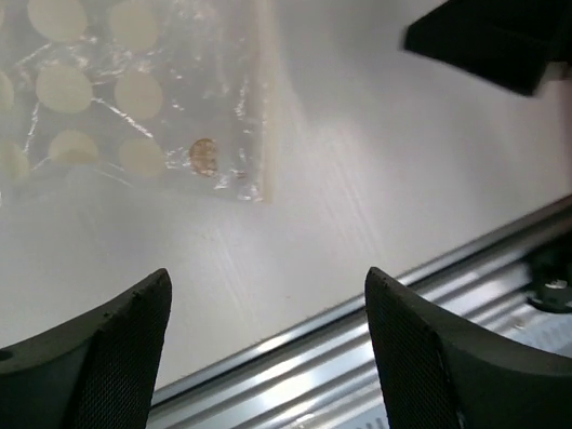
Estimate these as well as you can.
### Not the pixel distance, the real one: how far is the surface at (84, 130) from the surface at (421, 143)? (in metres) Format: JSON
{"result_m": 0.283}

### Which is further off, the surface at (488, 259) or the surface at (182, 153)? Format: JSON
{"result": "surface at (488, 259)"}

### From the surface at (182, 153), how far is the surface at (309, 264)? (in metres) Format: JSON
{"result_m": 0.146}

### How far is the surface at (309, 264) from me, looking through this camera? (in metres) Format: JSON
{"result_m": 0.378}

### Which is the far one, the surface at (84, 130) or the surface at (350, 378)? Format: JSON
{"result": "surface at (350, 378)"}

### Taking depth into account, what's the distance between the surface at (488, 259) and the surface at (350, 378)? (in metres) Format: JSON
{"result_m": 0.179}

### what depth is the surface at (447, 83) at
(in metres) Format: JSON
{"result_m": 0.382}

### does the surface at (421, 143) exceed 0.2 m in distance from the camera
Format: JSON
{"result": true}

